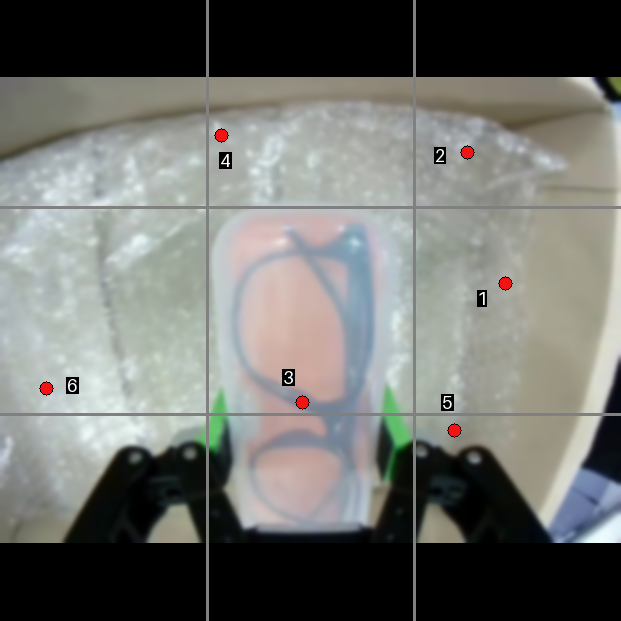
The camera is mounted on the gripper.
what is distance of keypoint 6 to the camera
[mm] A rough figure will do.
157
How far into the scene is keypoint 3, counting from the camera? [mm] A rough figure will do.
114
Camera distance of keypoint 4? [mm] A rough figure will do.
140
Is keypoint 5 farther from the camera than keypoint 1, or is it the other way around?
keypoint 5
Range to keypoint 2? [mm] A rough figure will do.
143
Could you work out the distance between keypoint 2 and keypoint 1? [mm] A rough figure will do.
73
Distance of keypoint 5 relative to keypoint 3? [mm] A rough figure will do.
141
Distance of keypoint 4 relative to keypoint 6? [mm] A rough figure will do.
166
